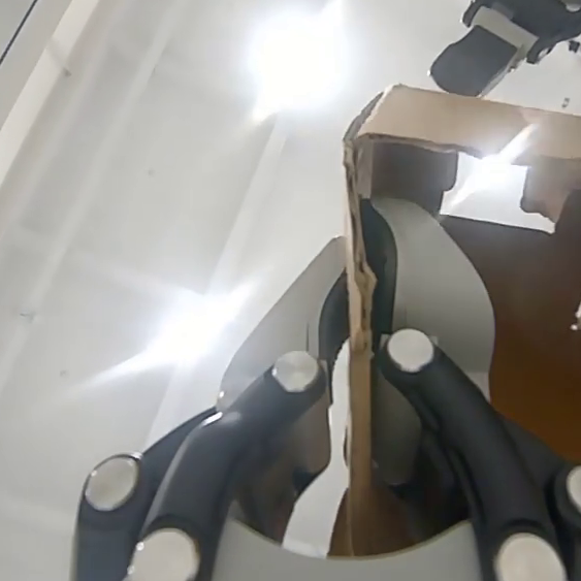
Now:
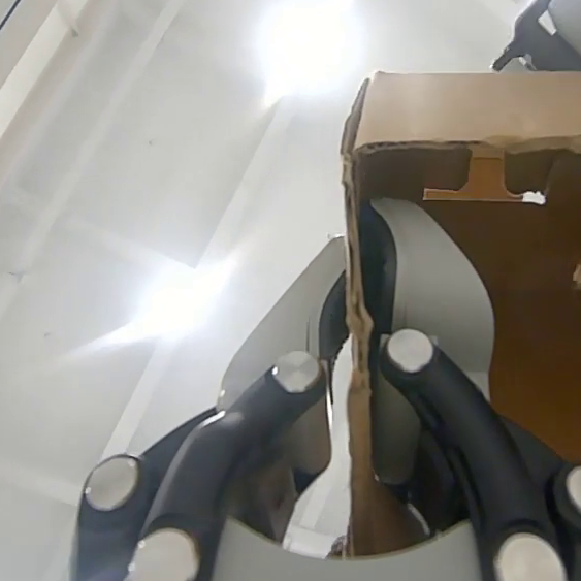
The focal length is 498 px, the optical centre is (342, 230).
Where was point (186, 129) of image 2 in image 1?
[184, 157]
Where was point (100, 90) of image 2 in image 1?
[96, 125]
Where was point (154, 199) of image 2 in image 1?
[158, 229]
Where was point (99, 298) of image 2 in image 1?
[111, 332]
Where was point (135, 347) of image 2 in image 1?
[148, 376]
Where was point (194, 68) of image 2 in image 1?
[187, 96]
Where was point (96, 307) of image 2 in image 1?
[109, 340]
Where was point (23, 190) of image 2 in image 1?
[28, 231]
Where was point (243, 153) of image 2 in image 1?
[242, 175]
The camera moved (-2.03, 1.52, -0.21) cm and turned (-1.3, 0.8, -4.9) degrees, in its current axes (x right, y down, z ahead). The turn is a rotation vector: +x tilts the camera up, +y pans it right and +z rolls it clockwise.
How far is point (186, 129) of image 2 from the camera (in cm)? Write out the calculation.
Match in image 1: (184, 157)
Lens distortion: small
Without the rotation = (184, 157) rotated by (1.3, -0.8, 4.9) degrees = (183, 131)
Shift in x = 183 - 186 = -3 px, too small to triangulate
Depth ~ 390.8 cm
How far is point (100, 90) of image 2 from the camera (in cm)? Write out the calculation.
Match in image 1: (96, 125)
Lens distortion: too large to triangulate
Depth ~ 380.5 cm
